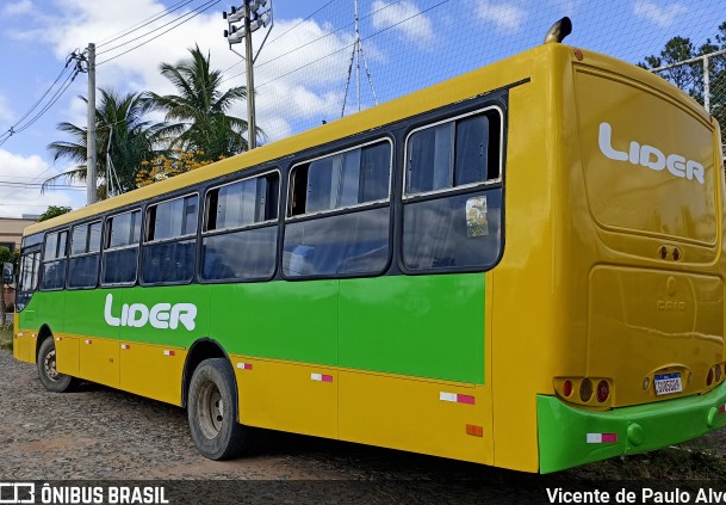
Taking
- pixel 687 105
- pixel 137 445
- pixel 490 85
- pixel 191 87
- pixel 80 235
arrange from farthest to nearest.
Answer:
1. pixel 191 87
2. pixel 80 235
3. pixel 137 445
4. pixel 687 105
5. pixel 490 85

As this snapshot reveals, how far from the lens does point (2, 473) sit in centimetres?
580

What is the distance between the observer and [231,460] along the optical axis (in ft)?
20.5

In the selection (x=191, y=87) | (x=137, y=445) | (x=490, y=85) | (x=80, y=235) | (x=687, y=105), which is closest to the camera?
(x=490, y=85)

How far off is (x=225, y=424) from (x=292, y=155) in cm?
247

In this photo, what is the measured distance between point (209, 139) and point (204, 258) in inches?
729

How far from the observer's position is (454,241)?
14.0 feet

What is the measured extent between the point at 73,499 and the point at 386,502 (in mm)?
2342

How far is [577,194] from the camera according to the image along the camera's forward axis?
3858mm

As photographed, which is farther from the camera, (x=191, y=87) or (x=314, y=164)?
(x=191, y=87)

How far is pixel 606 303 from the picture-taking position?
3.92 meters

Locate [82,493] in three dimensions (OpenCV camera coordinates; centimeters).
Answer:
(-214, 184, 527)

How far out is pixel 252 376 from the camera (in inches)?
234

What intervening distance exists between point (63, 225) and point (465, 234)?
819cm

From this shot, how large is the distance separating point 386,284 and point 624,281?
152 cm

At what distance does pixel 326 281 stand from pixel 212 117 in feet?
76.2

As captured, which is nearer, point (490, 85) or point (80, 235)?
point (490, 85)

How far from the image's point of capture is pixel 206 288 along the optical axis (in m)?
6.72

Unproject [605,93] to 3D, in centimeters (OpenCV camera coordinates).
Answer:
(147, -96, 418)

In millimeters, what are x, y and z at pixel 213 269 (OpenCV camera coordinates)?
(-1437, 161, 6658)

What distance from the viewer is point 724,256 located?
506cm

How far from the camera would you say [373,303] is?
188 inches

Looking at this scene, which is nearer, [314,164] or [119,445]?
[314,164]
